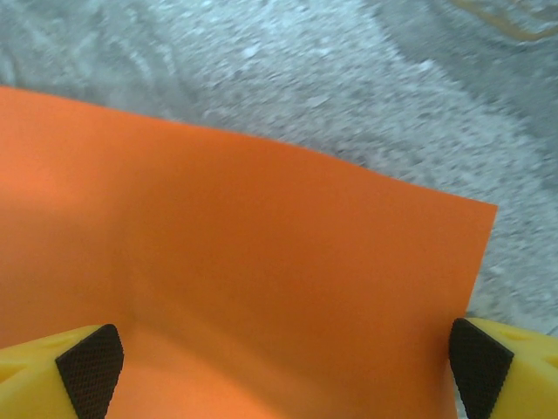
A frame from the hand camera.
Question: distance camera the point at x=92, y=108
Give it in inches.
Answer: Estimated at 3.9 in.

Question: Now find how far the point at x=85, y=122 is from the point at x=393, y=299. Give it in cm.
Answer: Roughly 10.5 cm in a straight line.

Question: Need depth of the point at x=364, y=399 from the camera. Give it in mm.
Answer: Approximately 103 mm.

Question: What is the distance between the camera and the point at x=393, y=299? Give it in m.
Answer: Roughly 0.099 m.

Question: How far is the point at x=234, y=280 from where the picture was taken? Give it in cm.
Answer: The depth is 10.3 cm.

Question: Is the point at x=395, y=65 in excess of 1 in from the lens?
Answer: Yep

